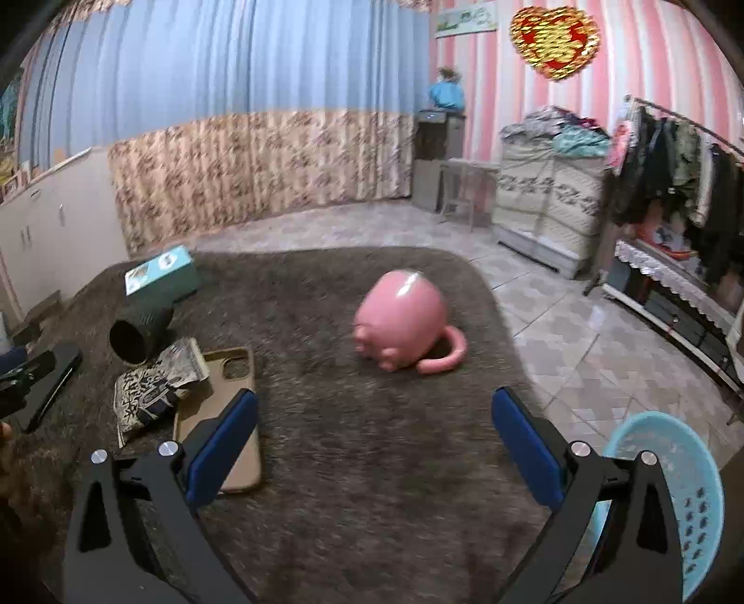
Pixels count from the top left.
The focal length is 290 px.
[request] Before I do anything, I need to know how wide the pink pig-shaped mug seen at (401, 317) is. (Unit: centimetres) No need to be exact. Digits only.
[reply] 10
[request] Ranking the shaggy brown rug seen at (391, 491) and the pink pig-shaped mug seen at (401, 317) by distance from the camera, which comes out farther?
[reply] pink pig-shaped mug
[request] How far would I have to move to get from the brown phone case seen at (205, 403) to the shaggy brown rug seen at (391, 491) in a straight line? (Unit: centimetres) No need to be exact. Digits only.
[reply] 17
